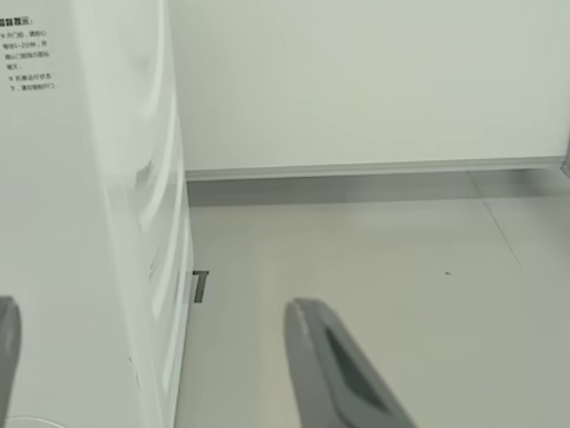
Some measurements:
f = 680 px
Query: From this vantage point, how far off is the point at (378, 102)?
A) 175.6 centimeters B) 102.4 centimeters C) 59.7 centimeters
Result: B) 102.4 centimeters
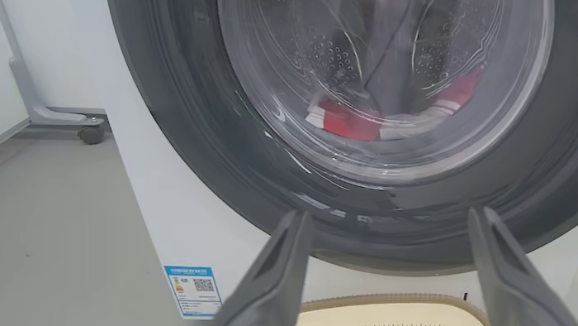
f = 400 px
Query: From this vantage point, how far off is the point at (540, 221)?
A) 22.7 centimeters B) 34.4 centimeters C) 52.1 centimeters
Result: B) 34.4 centimeters
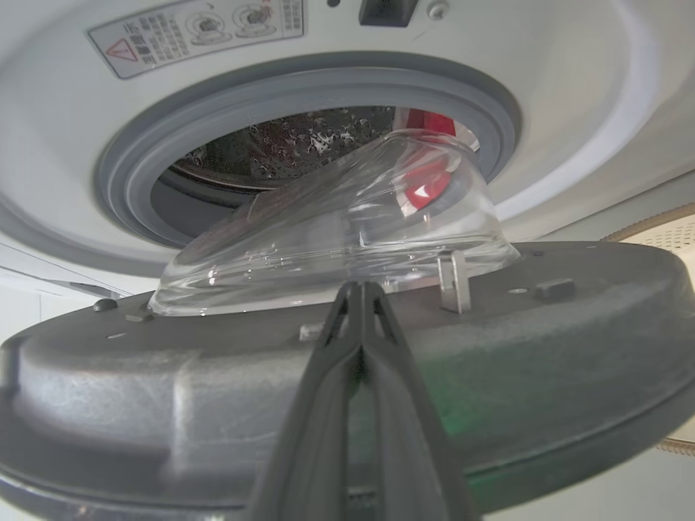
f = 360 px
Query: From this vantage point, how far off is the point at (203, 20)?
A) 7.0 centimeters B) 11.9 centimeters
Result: B) 11.9 centimeters
